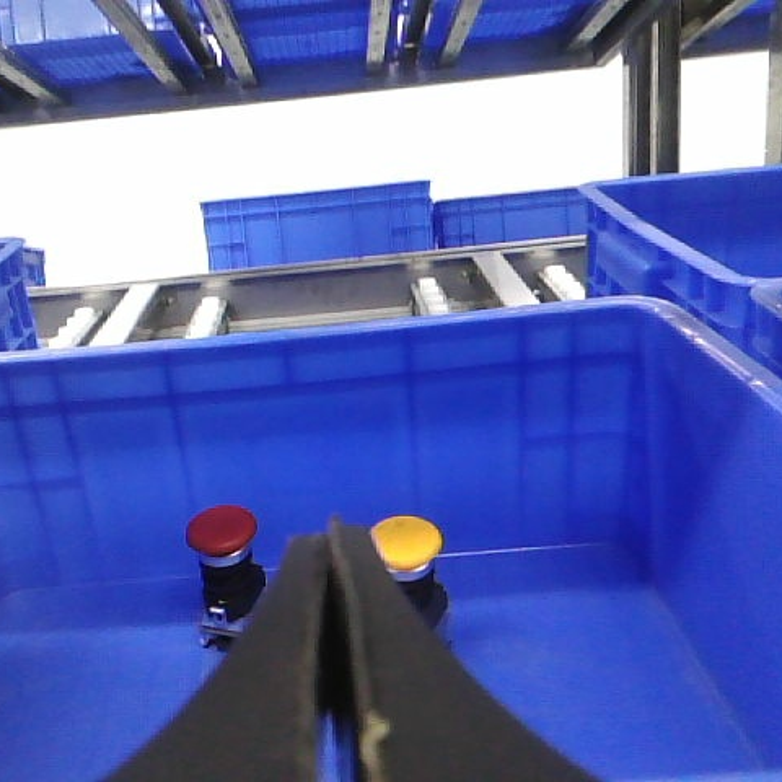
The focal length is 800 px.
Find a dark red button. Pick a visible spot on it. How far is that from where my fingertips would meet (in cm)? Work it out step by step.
Where the fingertips would meet: pixel (334, 592), depth ≈ 11.7 cm
Dark red button: pixel (224, 531), depth ≈ 43.4 cm
Ahead = object depth - fingertip depth = 43.4 - 11.7 = 31.7 cm
Right of the fingertips ≈ -5.2 cm
Down from the fingertips ≈ 5.4 cm
Total distance = √(ahead² + right² + down²) = √(31.7² + (-5.2)² + 5.4²) = 32.6 cm
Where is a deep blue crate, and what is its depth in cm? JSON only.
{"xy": [564, 424], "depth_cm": 47.7}
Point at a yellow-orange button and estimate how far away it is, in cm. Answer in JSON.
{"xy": [404, 543], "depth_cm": 40.7}
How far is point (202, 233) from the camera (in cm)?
154.9
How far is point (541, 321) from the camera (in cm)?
45.3
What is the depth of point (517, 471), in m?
0.489
